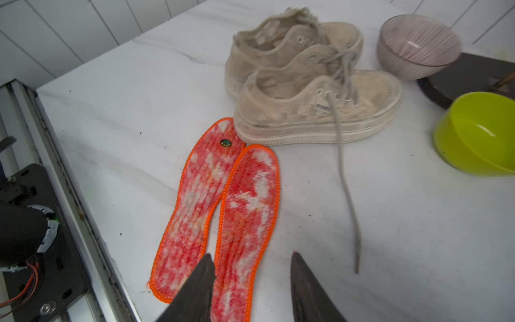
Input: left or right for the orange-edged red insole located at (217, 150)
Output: left
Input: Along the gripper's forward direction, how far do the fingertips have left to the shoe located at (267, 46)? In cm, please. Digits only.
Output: 26.3
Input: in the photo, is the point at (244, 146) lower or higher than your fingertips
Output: higher
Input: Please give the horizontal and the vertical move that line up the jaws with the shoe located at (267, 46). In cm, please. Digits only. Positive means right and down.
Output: [2.4, -11.2]
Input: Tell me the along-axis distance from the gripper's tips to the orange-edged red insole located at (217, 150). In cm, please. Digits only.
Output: 18.9
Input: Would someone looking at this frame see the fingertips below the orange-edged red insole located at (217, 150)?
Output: yes
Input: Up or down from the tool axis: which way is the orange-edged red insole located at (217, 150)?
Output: down
